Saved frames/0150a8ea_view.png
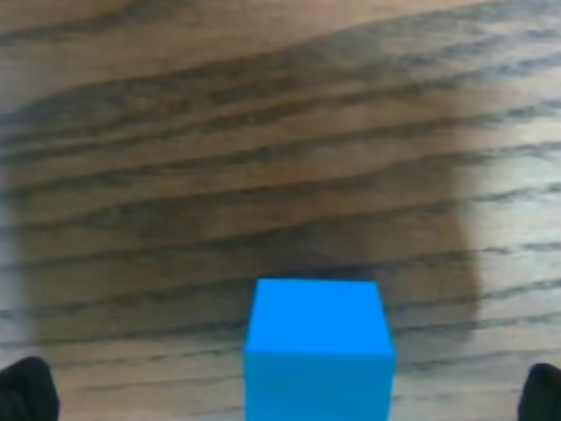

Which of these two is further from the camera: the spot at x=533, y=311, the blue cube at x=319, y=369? spot at x=533, y=311
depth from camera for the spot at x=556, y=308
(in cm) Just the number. 10.6
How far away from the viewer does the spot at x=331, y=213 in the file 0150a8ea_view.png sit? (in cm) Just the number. 10.1
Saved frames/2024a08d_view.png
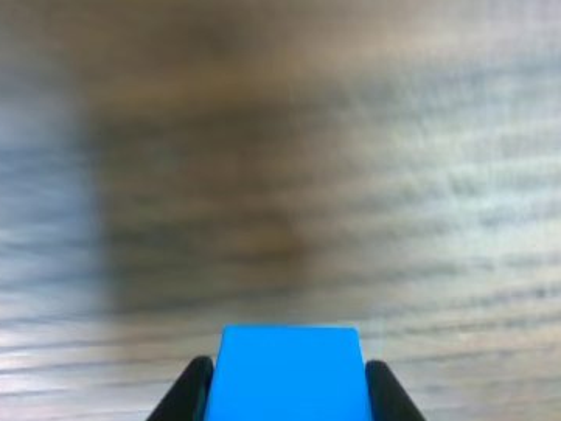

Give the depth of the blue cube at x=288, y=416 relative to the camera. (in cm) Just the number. 7.6
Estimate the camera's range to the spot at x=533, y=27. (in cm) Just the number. 10.0
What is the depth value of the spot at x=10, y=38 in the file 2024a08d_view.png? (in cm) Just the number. 9.9
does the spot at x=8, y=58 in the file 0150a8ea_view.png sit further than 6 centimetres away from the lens Yes.
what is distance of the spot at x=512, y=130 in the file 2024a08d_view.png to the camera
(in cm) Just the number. 10.7
